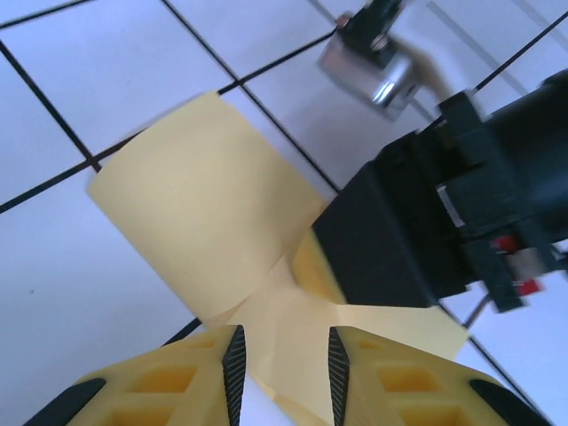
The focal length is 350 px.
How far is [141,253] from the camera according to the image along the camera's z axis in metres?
0.172

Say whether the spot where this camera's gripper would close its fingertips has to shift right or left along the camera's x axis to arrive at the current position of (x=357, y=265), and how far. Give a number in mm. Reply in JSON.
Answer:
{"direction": "right", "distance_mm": 29}

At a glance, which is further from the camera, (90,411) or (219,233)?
(219,233)

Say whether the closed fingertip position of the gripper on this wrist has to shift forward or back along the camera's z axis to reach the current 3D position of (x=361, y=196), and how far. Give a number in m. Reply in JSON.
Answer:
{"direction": "forward", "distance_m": 0.044}

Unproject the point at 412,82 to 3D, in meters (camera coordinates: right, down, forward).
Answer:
(0.058, -0.058, 0.155)

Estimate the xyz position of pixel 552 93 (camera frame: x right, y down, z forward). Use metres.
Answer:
(0.093, -0.042, 0.120)

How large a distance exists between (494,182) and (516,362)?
152 millimetres

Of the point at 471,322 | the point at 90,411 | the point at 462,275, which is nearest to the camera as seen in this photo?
the point at 90,411

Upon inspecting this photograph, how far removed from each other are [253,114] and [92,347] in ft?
0.497

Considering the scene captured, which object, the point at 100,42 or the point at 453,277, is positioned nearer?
the point at 453,277

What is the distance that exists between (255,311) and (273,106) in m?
0.126

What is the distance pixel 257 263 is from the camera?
0.184 meters

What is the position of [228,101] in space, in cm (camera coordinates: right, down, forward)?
(-3.3, -7.0, 21.6)

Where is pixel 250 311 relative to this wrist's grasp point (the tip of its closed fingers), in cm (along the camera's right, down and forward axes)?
(-1.7, 1.3, 8.1)

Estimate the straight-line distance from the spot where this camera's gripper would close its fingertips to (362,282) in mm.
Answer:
58

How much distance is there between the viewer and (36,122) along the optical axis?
18.3cm

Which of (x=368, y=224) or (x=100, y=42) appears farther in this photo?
(x=100, y=42)

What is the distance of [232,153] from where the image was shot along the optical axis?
20.4 cm

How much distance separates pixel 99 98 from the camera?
0.196m

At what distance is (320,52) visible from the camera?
249 mm

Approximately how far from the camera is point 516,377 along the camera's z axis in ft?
0.637

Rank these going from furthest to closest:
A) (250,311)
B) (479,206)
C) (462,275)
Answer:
1. (250,311)
2. (462,275)
3. (479,206)

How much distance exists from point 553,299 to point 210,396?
9.63 inches

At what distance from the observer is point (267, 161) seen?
207mm

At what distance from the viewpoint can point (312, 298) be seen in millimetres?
184

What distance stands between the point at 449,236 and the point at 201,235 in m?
0.116

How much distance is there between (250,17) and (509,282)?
23.2cm
